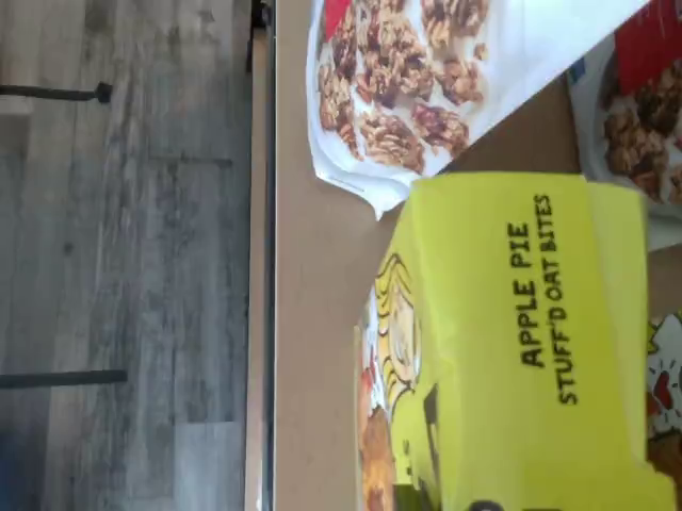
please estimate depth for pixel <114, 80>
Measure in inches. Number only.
42.5
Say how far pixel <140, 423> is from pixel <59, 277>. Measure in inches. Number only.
9.9
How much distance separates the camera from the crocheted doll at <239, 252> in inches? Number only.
no crocheted doll in this image
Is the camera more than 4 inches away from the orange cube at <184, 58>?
not visible
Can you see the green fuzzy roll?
no
